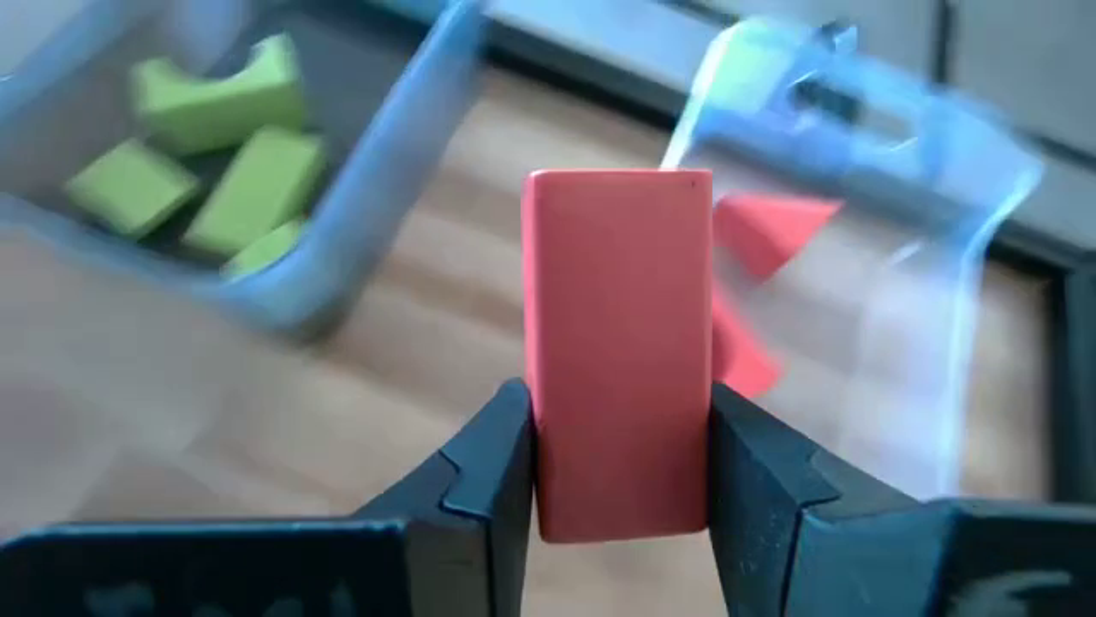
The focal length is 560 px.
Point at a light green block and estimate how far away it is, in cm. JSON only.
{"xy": [261, 196], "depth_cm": 23.4}
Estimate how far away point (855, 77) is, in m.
0.234
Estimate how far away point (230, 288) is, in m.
0.160
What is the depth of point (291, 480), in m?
0.210
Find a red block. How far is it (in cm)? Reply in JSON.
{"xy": [613, 223], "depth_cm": 8.8}
